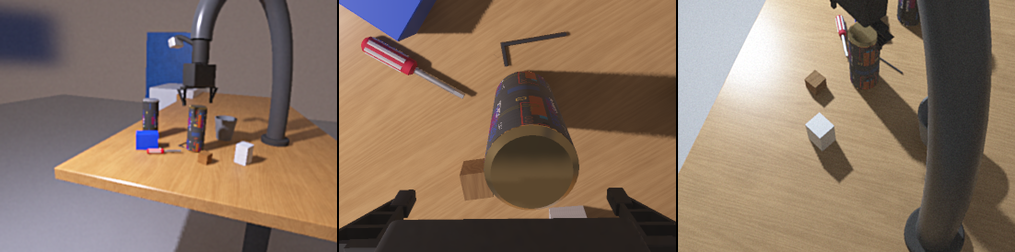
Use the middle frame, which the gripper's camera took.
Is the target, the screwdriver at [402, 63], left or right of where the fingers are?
left
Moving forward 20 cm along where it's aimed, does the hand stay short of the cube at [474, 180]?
Nope.
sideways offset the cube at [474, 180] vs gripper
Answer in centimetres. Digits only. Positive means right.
-3.3
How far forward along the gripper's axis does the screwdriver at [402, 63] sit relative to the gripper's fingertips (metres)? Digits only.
0.125
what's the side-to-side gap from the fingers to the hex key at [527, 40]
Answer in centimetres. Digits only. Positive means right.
1.4
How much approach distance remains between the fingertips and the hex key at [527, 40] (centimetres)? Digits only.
13.4
